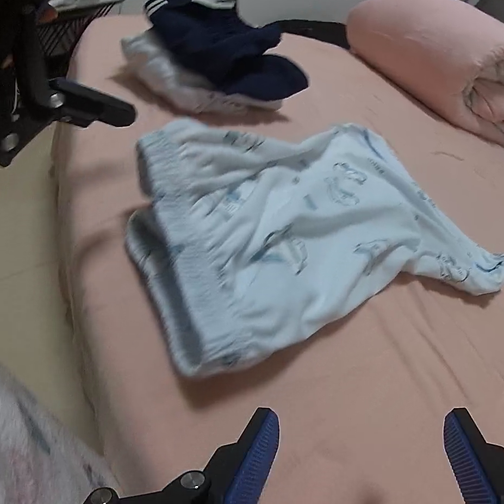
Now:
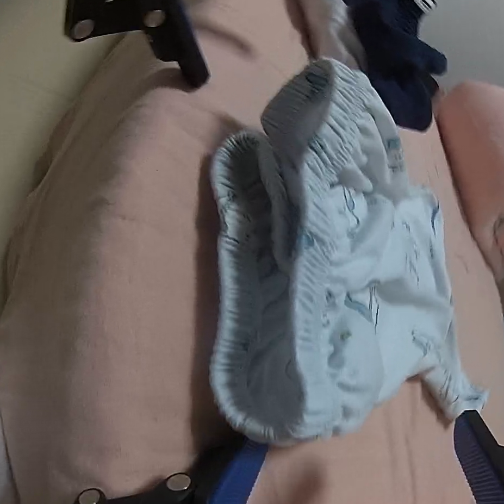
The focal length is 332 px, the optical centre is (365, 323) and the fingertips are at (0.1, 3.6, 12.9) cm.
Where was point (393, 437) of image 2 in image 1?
[396, 338]
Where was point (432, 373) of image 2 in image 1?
[418, 265]
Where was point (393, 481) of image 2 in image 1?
[416, 375]
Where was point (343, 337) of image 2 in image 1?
[248, 287]
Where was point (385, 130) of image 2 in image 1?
[213, 138]
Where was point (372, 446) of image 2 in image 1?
[368, 354]
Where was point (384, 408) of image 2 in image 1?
[375, 318]
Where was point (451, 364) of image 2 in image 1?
[448, 247]
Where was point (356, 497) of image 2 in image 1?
[367, 402]
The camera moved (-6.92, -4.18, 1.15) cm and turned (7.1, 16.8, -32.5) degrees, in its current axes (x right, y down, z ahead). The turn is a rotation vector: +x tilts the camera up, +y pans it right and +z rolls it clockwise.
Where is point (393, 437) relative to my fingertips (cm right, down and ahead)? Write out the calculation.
Same point in image 1: (396, 338)
Lens distortion: small
Without the rotation = (396, 338) rotated by (-7.1, -16.8, 32.5) degrees = (277, 366)
Shift in x = 277 − 393 = -116 px
Pixels from centre = 277 − 365 = -88 px
Depth = (focal length × move right − pixels from centre × move ahead) ÷ shift = (332 × (-6.92) − (-88) × 1.15) ÷ (-116) = (-2297.44 − (-101.2)) ÷ (-116) = -2196.24 ÷ (-116) = 18.9 cm
Right of the camera ≈ 1.7 cm
Down from the camera ≈ 6.8 cm
Offset = (right, down, depth) − fingertips = (1.7, 6.8, 18.9) − (0.1, 3.6, 12.9) = (1.6, 3.2, 6.0) cm
Between the fingers? no
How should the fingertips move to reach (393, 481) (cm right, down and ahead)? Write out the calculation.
Same point in image 1: (416, 375)
Lens distortion: noticeable, but triangulation still works here
Without the rotation = (416, 375) rotated by (-7.1, -16.8, 32.5) degrees = (274, 410)
Shift in x = 274 − 393 = -119 px
Pixels from centre = 274 − 365 = -91 px
Depth = (focal length × move right − pixels from centre × move ahead) ÷ shift = (332 × (-6.92) − (-91) × 1.15) ÷ (-119) = (-2297.44 − (-104.65)) ÷ (-119) = -2192.79 ÷ (-119) = 18.4 cm
Right of the camera ≈ 1.7 cm
Down from the camera ≈ 9.5 cm
Offset = (right, down, depth) − fingertips = (1.7, 9.5, 18.4) − (0.1, 3.6, 12.9) = (1.6, 5.9, 5.5) cm
Between the fingers? no
